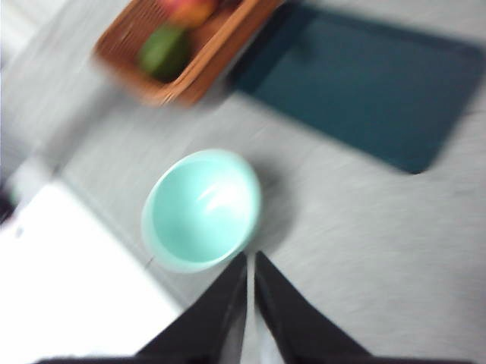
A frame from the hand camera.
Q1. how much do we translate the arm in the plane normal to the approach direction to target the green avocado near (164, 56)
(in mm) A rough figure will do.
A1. 116 left, 61 up

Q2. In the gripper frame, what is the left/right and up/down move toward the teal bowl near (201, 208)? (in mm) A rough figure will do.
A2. 55 left, 100 down

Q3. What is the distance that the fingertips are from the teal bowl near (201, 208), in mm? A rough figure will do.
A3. 276

